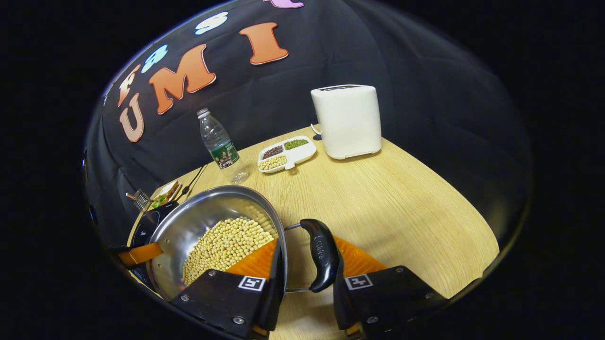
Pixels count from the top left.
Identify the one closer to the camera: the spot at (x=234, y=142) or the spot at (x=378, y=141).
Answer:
The closer one is the spot at (x=378, y=141).
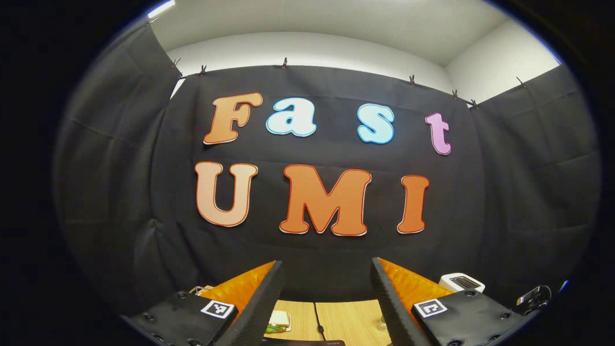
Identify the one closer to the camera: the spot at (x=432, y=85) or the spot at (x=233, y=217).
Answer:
The closer one is the spot at (x=233, y=217).
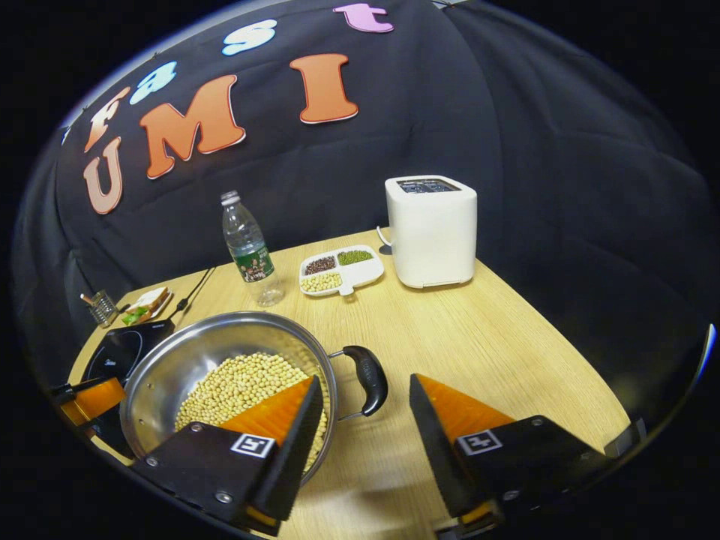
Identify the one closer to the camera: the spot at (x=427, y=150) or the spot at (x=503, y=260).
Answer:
The closer one is the spot at (x=427, y=150).
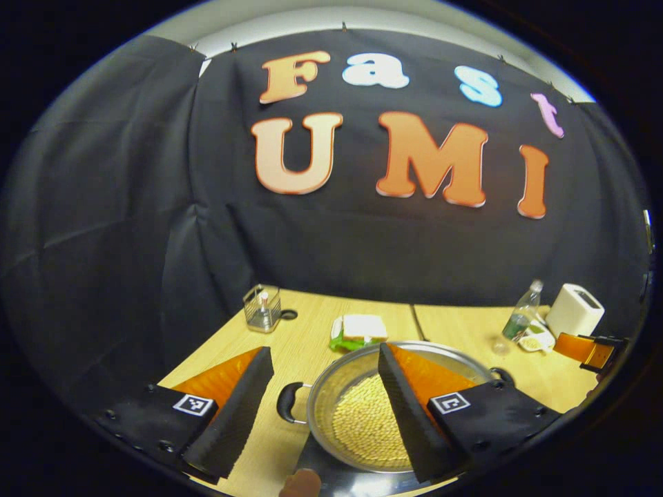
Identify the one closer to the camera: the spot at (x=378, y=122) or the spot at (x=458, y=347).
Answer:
The closer one is the spot at (x=458, y=347).
